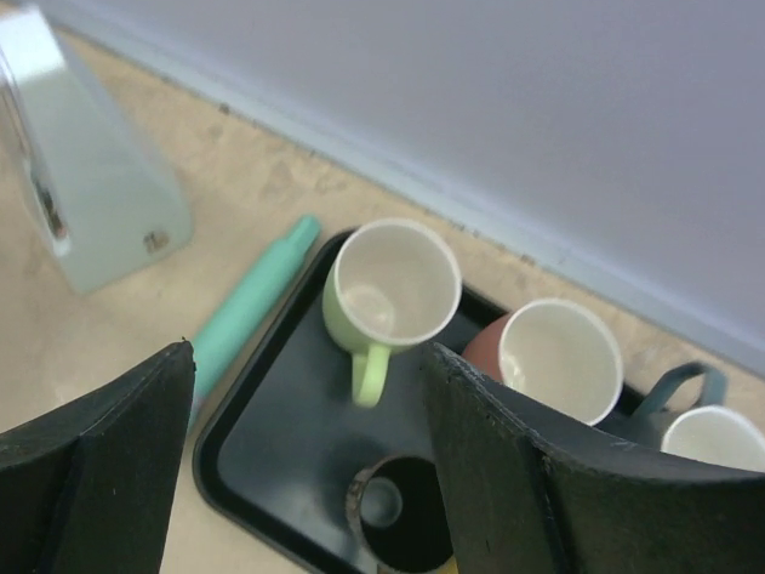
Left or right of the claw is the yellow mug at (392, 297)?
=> Right
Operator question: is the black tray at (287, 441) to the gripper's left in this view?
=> Yes
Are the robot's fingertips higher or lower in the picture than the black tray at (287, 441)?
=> Higher
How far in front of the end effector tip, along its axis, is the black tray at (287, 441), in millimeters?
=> About 104 millimeters
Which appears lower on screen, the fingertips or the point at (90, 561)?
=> The point at (90, 561)
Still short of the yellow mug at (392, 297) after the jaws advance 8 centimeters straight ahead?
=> Yes
